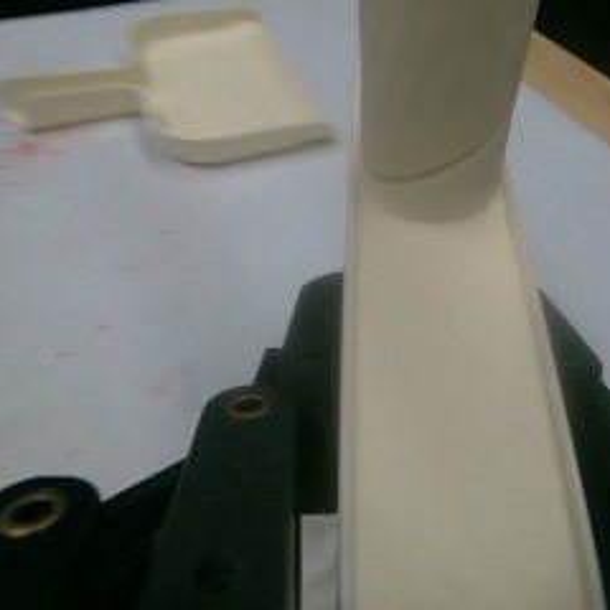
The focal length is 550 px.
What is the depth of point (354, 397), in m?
0.08
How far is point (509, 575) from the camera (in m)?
0.06
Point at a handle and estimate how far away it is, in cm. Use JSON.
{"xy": [57, 100], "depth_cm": 32.4}
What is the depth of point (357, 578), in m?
0.06
